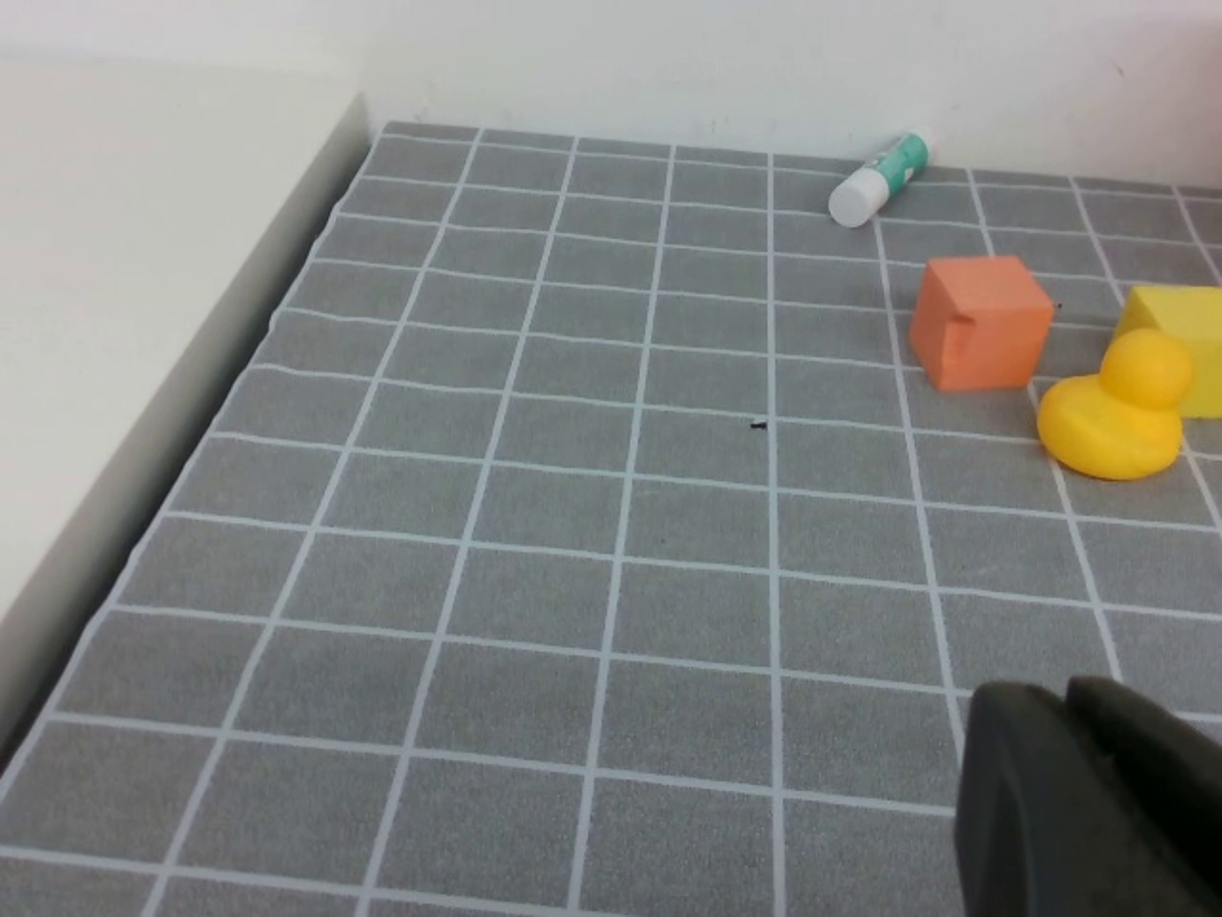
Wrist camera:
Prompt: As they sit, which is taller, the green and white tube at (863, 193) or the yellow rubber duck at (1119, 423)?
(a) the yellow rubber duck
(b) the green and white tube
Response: a

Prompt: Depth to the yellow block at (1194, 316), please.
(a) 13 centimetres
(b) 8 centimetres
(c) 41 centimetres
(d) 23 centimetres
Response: c

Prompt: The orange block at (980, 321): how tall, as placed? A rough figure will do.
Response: 4 centimetres

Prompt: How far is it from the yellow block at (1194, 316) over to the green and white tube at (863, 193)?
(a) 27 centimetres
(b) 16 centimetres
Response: b

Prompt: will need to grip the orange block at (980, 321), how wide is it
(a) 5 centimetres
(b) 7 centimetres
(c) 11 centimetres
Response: a

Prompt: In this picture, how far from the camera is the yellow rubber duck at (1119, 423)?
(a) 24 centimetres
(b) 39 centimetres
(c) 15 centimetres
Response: b

